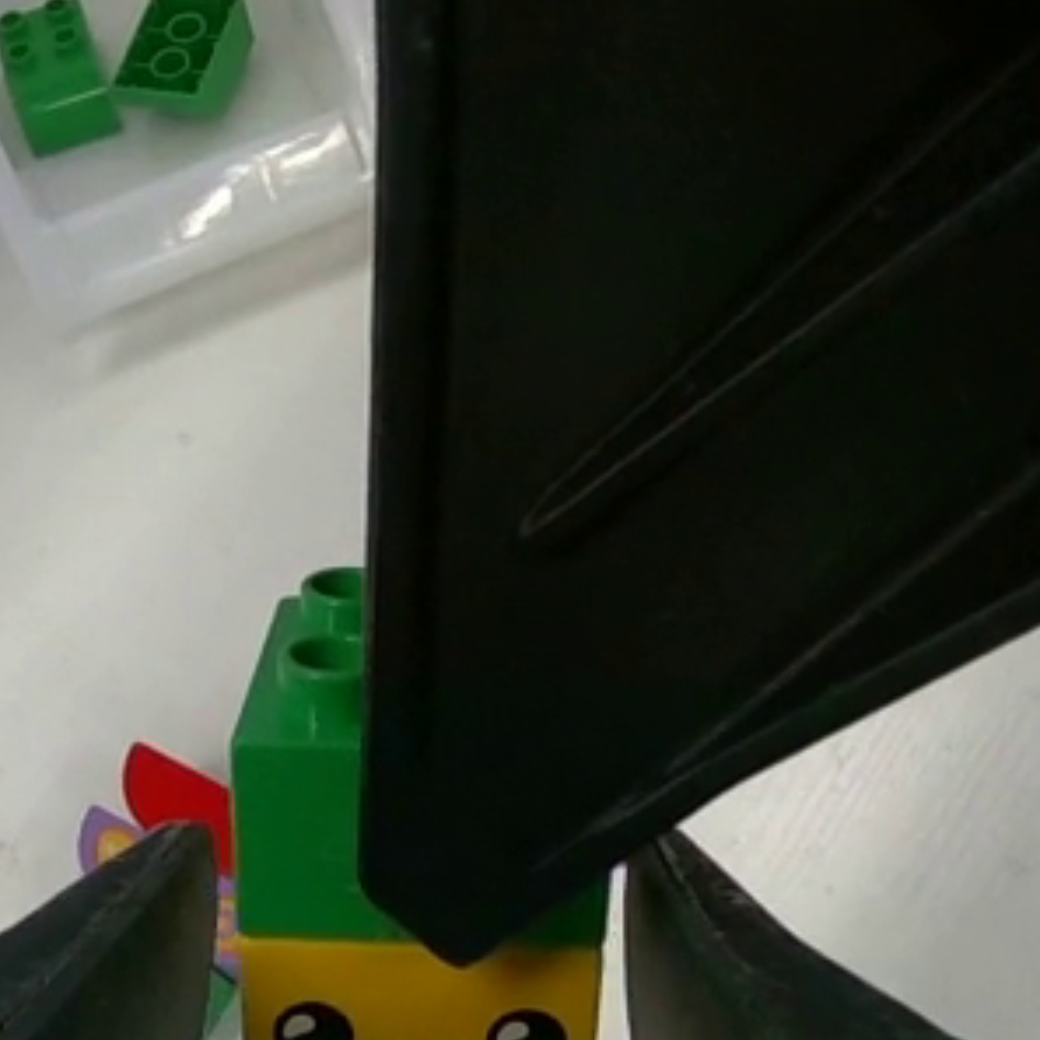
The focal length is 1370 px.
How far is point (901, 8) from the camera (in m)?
0.073
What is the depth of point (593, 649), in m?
0.093
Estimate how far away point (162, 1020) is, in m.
0.125
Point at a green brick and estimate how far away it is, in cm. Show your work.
Pixel: (47, 57)
Edge pixels: (31, 11), (79, 147)
Size in pixels = √((79 - 31)² + (147 - 11)²) = 144 px
Real size ≈ 5.1 cm
Distance from the camera = focal length × real size / size in pixels = 1370 × 5.1 / 144 = 48.5 cm
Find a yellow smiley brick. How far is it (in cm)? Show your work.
Pixel: (358, 1027)
Edge pixels: (243, 1022), (593, 1034)
Size in pixels = √((593 - 243)² + (1034 - 1022)²) = 350 px
Real size ≈ 3.2 cm
Distance from the camera = focal length × real size / size in pixels = 1370 × 3.2 / 350 = 12.5 cm
